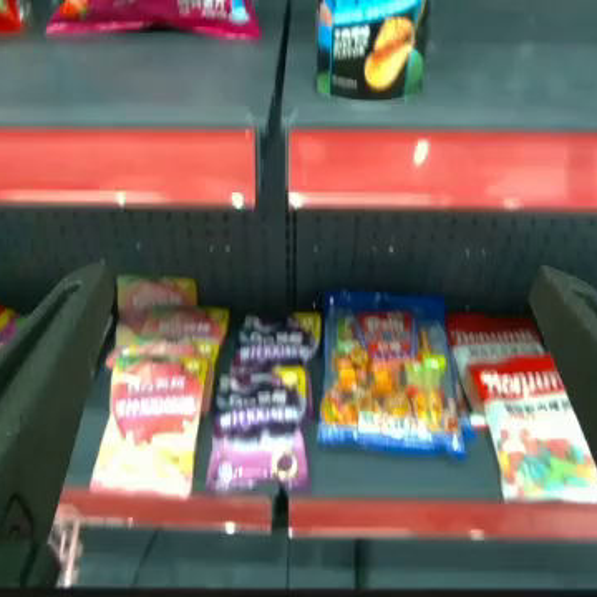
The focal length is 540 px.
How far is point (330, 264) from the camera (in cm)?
71.5
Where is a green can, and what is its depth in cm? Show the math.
Location: (372, 47)
Opposite edges: (317, 50), (423, 50)
Span in the image = 423 - 317 = 106 px
Real span ≈ 5.9 cm
Distance = focal length * real span / span in the image = 540 * 5.9 / 106 = 30.1 cm
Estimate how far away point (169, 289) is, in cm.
74.4
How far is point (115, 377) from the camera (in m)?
0.635
